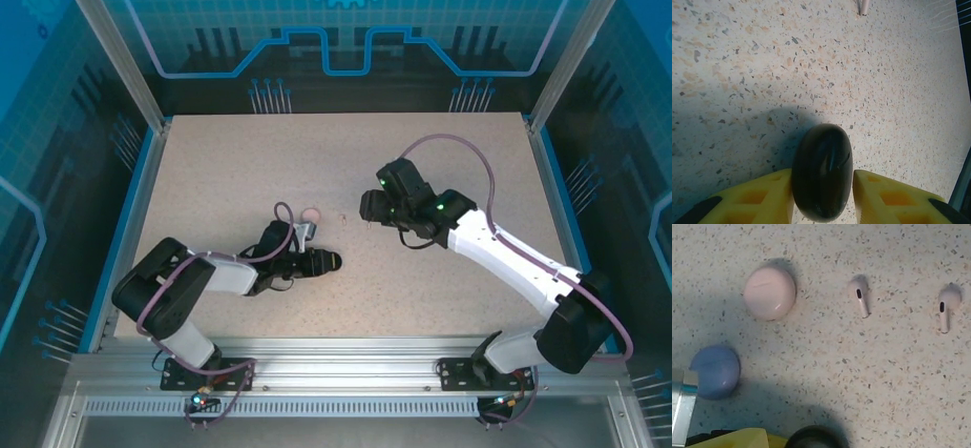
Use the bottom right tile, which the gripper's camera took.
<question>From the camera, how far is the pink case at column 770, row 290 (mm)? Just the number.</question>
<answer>320</answer>
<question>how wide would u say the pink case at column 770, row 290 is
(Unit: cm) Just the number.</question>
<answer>4.9</answer>
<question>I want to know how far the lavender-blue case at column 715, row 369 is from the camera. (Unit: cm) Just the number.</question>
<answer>32.4</answer>
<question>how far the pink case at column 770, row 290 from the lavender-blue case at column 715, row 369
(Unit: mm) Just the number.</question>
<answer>85</answer>
